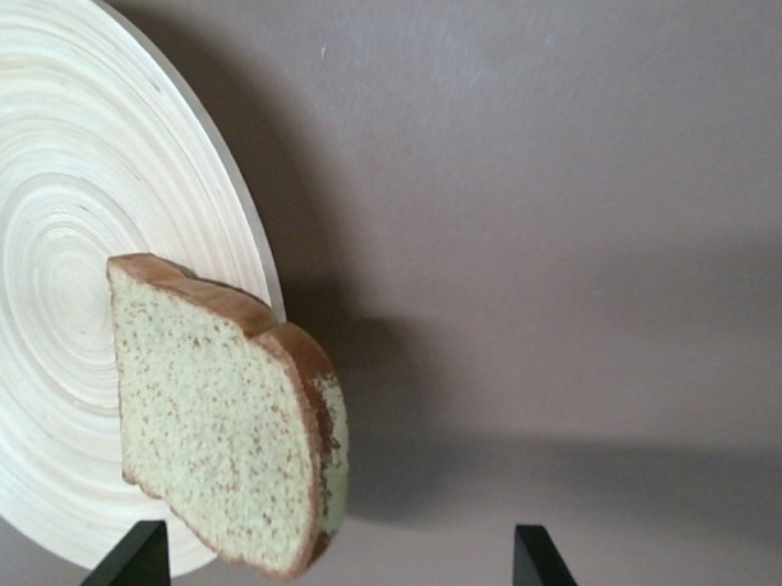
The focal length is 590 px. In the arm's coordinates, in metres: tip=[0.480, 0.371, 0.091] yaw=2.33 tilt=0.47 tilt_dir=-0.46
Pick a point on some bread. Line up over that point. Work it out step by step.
Bread: at (234, 418)
Spot straight below the gripper: (452, 411)
Offset right in the picture ≈ -0.065 m
Offset up in the picture ≈ 0.010 m
Picture right, in the arm's axes = (cos(yaw), sin(yaw)) = (cos(2.33), sin(2.33)) = (-0.688, 0.725)
Picture up, in the arm's axes = (-sin(yaw), cos(yaw)) = (-0.725, -0.688)
Move = offset right × picture right + offset up × picture up = -0.065 × (-0.688, 0.725) + 0.010 × (-0.725, -0.688) = (0.037, -0.054) m
New position = tip + move = (0.480, 0.371) + (0.037, -0.054) = (0.517, 0.317) m
Length of the move = √(0.037² + (-0.054)²) = 0.065 m
Lined up before the move (within 0.02 m)? 0.065 ≥ 0.02, so no
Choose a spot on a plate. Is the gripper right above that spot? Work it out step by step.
Plate: at (58, 149)
Spot straight below the gripper: (452, 411)
Offset right in the picture ≈ -0.197 m
Offset up in the picture ≈ 0.108 m
Picture right, in the arm's axes = (cos(yaw), sin(yaw)) = (cos(2.33), sin(2.33)) = (-0.688, 0.725)
Picture up, in the arm's axes = (-sin(yaw), cos(yaw)) = (-0.725, -0.688)
Move = offset right × picture right + offset up × picture up = -0.197 × (-0.688, 0.725) + 0.108 × (-0.725, -0.688) = (0.057, -0.217) m
New position = tip + move = (0.480, 0.371) + (0.057, -0.217) = (0.537, 0.154) m
Length of the move = √(0.057² + (-0.217)²) = 0.224 m
Lined up (within 0.02 m)? 0.224 ≥ 0.02, so no
